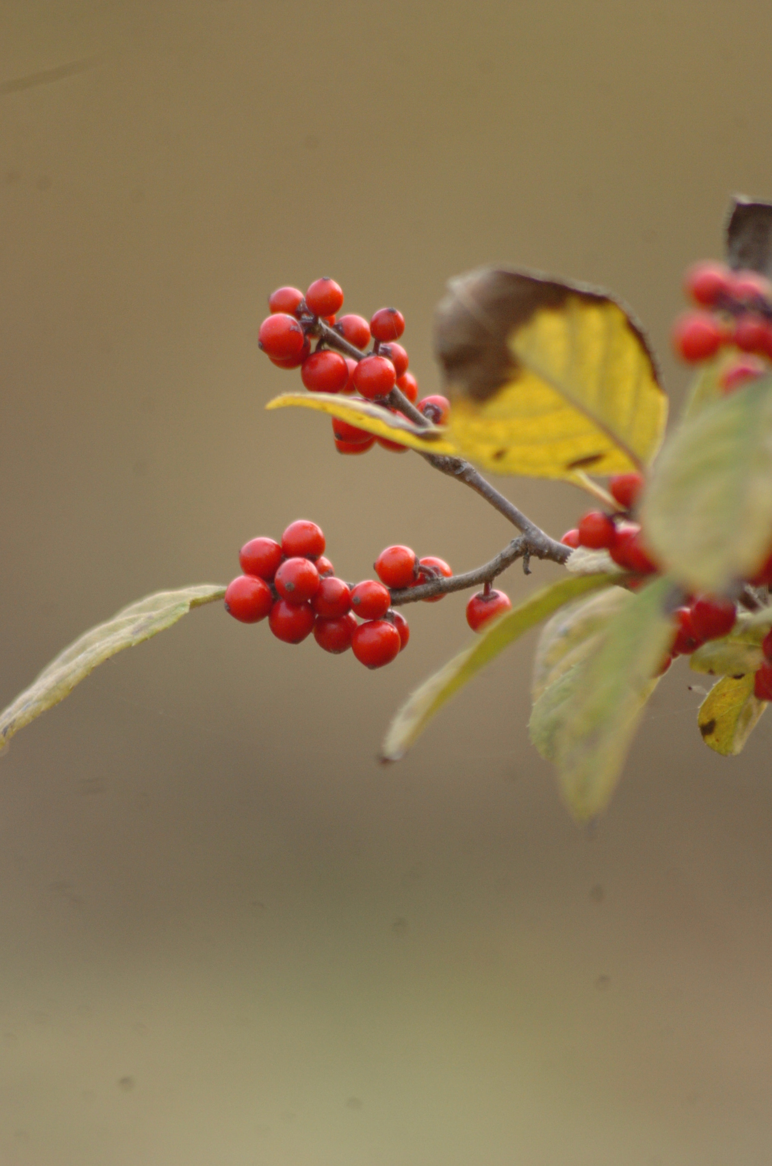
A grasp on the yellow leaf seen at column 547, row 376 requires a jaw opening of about 33 mm.
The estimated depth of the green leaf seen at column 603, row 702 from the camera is 200 mm.
